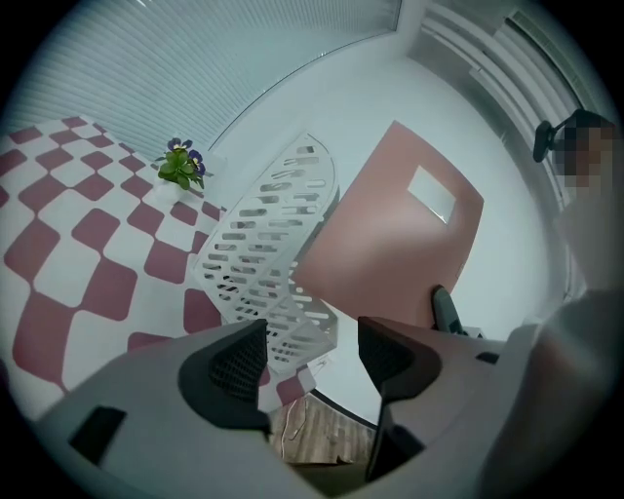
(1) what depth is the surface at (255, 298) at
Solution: 20.5 cm
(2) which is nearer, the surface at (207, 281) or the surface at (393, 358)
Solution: the surface at (393, 358)
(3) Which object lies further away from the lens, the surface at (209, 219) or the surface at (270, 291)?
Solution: the surface at (209, 219)
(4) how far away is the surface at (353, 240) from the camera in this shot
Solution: 18.6 cm
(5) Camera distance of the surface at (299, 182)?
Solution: 17.9 cm
